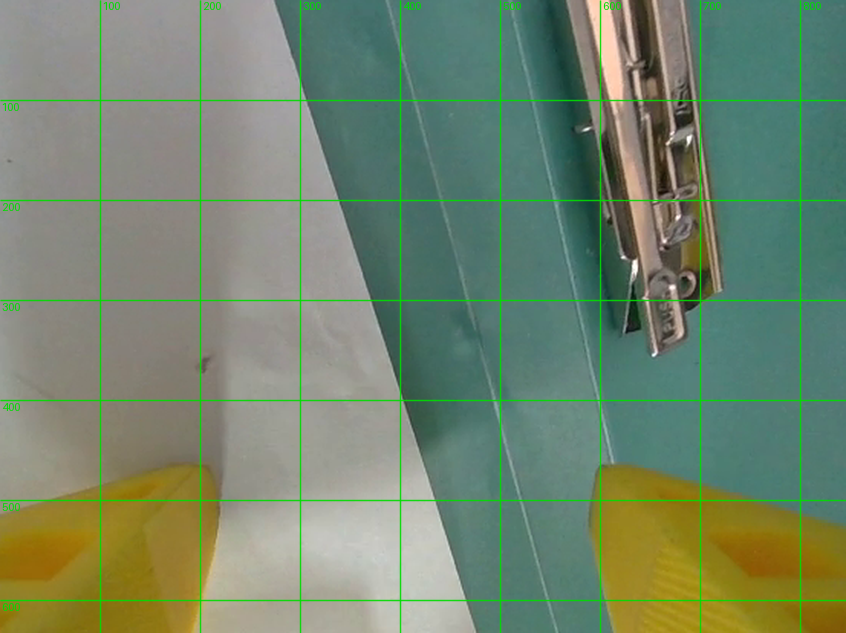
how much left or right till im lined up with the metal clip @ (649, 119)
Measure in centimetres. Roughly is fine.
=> 4 right
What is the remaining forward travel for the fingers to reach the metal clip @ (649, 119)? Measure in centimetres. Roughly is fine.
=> 4
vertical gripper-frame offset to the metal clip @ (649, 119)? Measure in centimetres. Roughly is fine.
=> 5 up
